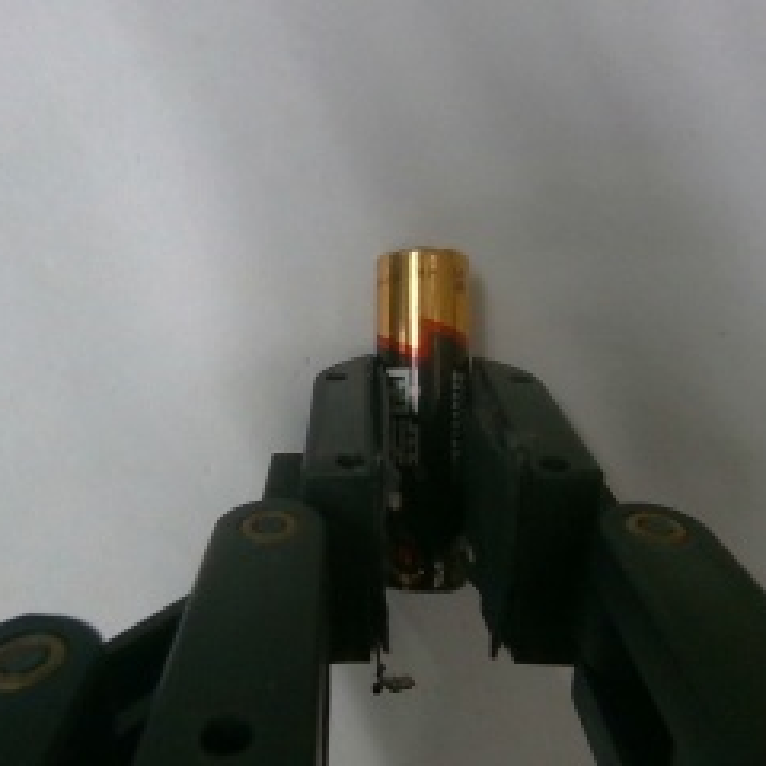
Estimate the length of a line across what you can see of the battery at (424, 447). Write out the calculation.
Real size ≈ 4.2 cm
Edges: (424, 250), (424, 588)
Apparent size = 588 − 250 = 338 px
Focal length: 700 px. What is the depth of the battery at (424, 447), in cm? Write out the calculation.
Depth = focal length × real size ÷ apparent size = 700 × 4.2 ÷ 338 = 8.7 cm
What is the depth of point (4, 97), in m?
0.113
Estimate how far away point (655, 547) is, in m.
0.066
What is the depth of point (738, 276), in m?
0.115
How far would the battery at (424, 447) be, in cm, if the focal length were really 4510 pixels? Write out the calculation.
Depth = focal length × real size ÷ apparent size = 4510 × 4.2 ÷ 338 = 56.0 cm
